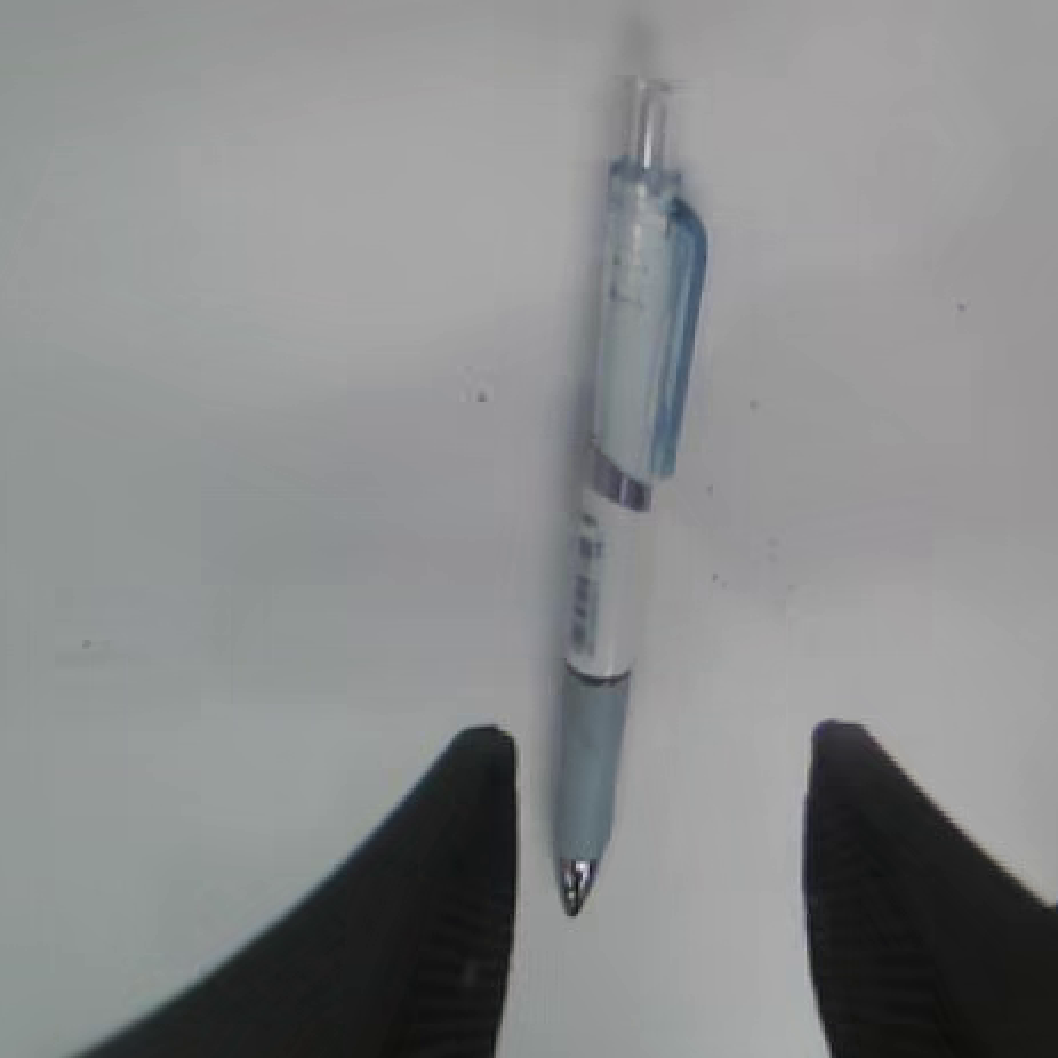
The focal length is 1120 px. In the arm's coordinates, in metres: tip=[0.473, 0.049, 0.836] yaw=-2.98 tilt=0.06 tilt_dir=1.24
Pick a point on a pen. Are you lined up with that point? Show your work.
Pen: at (620, 481)
Spot straight below the gripper: (670, 513)
Error right in the image ≈ -0.009 m
Error up in the image ≈ 0.009 m
Image right, in the arm's axes = (cos(yaw), sin(yaw)) = (cos(-2.98), sin(-2.98)) = (-0.987, -0.161)
Image up, in the arm's axes = (-sin(yaw), cos(yaw)) = (0.161, -0.987)
Move = error right · image right + error up · image up = -0.009 · (-0.987, -0.161) + 0.009 · (0.161, -0.987) = (0.010, -0.007) m
New position = tip + move = (0.473, 0.049) + (0.010, -0.007) = (0.483, 0.042) m
Distance to move = √(0.010² + (-0.007)²) = 0.012 m
Lined up (within 0.02 m)? 0.012 < 0.02, so yes
